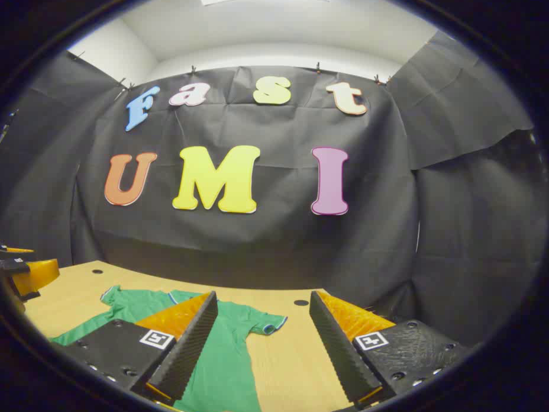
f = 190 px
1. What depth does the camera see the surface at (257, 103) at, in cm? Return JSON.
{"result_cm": 83.3}
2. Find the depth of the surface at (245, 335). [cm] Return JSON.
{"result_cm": 34.4}
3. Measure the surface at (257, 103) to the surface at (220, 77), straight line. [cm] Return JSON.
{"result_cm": 37.3}
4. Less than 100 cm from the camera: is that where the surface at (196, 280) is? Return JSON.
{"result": true}
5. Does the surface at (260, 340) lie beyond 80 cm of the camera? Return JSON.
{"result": false}
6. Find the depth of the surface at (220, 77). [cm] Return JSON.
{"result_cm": 86.3}
